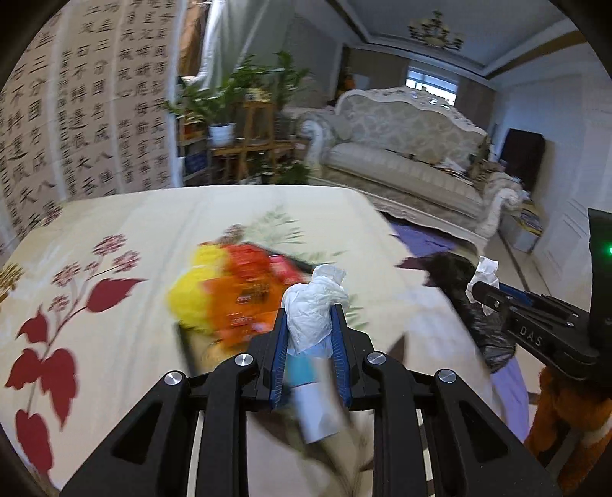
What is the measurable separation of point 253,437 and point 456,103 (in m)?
6.013

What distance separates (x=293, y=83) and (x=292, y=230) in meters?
1.498

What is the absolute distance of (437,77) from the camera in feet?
12.078

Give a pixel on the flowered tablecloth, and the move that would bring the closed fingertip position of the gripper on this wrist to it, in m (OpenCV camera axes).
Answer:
(134, 229), offset (-0.271, -0.077, 0.159)

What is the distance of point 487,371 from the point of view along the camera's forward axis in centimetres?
17.5

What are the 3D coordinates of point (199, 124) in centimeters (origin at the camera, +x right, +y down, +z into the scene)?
(-73.5, -89.4, 126.6)

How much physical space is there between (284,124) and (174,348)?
4.964ft

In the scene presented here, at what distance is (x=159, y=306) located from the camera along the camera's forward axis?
19.8 cm

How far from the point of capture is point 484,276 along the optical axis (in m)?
0.177

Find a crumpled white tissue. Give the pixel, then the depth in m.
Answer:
[314, 306], 0.110 m

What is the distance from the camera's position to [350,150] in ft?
5.287

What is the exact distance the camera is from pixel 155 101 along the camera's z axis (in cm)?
73.4

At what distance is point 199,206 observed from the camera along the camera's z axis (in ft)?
1.197

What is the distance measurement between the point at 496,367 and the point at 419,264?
216mm

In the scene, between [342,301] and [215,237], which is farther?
[215,237]

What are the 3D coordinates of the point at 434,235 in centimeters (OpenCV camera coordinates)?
(99.2, -17.3, 166.3)

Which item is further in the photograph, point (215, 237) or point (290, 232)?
point (290, 232)

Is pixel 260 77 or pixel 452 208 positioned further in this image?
pixel 452 208

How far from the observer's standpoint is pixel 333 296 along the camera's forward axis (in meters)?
0.115
